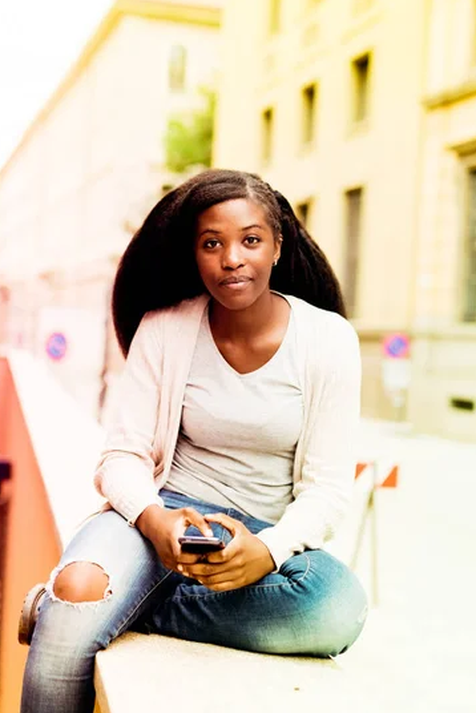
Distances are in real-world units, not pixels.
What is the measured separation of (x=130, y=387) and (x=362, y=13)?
1415cm

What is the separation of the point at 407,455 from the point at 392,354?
2.70m

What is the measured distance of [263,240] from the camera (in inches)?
65.1

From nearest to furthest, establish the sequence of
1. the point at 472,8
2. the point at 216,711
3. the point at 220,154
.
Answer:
1. the point at 216,711
2. the point at 472,8
3. the point at 220,154

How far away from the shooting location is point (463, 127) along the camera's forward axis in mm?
12256

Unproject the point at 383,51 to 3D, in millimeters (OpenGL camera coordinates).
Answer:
(2183, 4575, -14139)

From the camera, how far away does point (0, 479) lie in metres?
9.52

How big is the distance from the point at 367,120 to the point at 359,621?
1381 centimetres

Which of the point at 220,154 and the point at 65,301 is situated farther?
the point at 65,301

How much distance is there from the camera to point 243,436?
65.3 inches

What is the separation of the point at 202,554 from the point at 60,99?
3916cm

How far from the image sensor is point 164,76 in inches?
1138

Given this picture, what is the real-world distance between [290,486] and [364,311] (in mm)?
12621

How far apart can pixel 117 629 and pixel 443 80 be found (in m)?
12.4

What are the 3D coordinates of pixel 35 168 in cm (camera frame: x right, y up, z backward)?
(-932, 865, -4354)

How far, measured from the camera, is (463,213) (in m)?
12.4

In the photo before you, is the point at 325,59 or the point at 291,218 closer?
the point at 291,218

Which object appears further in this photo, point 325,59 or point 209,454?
point 325,59

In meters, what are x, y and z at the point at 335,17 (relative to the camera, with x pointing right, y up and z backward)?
(1.59, 5.51, -15.37)

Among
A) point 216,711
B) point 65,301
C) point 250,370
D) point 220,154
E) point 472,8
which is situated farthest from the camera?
point 65,301

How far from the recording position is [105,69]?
31537 mm

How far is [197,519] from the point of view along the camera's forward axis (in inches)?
58.4

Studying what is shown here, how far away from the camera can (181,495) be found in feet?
5.68
